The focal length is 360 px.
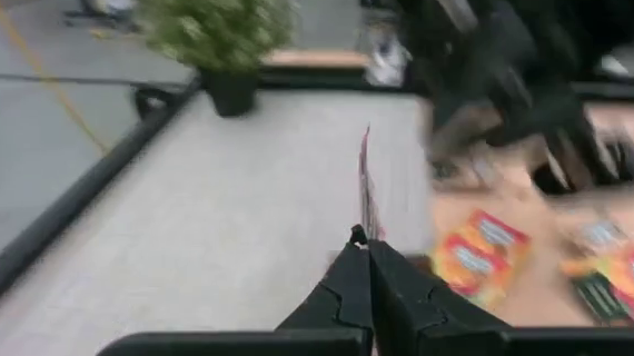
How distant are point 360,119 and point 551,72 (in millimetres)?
342

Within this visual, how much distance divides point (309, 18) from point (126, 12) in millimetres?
1952

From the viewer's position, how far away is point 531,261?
0.312m

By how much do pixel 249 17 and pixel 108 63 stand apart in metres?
3.245

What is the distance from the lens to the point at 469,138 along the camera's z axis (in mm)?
187

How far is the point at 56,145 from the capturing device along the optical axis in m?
2.175

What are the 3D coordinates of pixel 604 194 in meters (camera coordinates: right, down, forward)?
(0.169, 0.009, 0.204)

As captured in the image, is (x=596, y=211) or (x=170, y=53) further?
(x=170, y=53)

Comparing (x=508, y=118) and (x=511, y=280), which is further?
(x=511, y=280)

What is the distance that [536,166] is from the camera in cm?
23.3

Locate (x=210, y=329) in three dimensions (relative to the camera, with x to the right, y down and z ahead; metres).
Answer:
(-0.084, 0.120, 0.283)

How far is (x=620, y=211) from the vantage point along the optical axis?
346mm

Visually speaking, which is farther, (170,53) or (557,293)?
(170,53)

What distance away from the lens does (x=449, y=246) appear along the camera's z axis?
32.5 centimetres

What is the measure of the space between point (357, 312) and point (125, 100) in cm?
291.2

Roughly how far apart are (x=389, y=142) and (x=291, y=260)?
22.0cm

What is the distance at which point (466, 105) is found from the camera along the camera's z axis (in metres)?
0.179

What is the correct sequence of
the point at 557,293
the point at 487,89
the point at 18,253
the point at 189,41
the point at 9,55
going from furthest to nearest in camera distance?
the point at 9,55, the point at 189,41, the point at 18,253, the point at 557,293, the point at 487,89

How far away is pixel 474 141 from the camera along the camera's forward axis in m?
0.188

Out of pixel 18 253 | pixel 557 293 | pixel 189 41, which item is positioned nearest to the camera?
pixel 557 293

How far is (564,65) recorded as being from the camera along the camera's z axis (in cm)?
18.3

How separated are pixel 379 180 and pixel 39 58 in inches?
155.52

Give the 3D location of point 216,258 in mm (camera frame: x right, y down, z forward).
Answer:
(-94, 75, 337)
